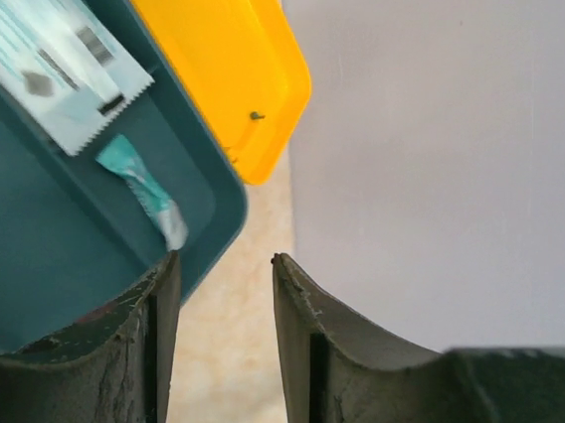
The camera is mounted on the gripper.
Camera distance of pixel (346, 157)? 45.2 centimeters
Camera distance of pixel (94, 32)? 19.5 centimeters
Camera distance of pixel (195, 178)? 26.6 centimeters
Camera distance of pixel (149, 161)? 24.1 centimeters
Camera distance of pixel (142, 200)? 23.6 centimeters
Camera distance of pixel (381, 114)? 42.1 centimeters
